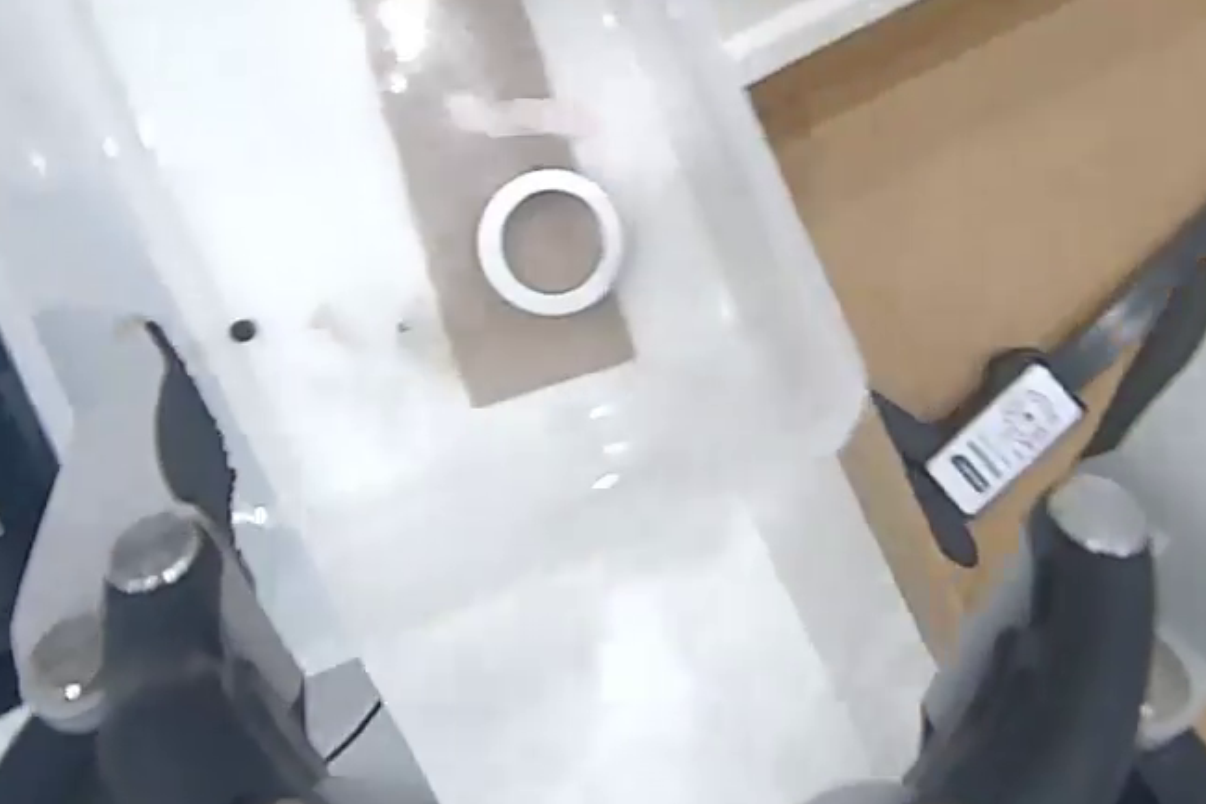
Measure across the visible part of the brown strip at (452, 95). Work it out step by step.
Real size ≈ 5.8 cm
Edges: (386, 116), (544, 68)
Size in the image = sqrt((544 - 386)^2 + (116 - 68)^2) = 165 px
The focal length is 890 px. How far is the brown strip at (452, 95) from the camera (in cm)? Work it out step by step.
Depth = focal length * real size / size in the image = 890 * 5.8 / 165 = 31.3 cm
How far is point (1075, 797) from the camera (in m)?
0.066
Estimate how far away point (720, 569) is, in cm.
32.8
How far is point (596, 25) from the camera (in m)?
0.313
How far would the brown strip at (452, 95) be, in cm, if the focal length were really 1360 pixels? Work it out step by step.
Depth = focal length * real size / size in the image = 1360 * 5.8 / 165 = 47.8 cm
